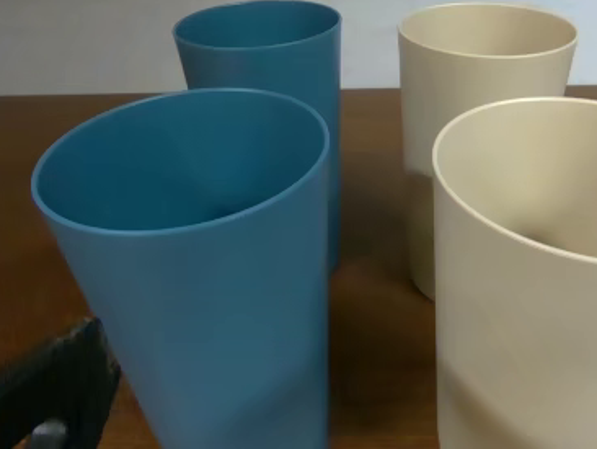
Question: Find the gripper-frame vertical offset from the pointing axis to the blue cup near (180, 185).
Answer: 0.030 metres down.

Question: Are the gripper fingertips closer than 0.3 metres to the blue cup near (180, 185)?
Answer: Yes.

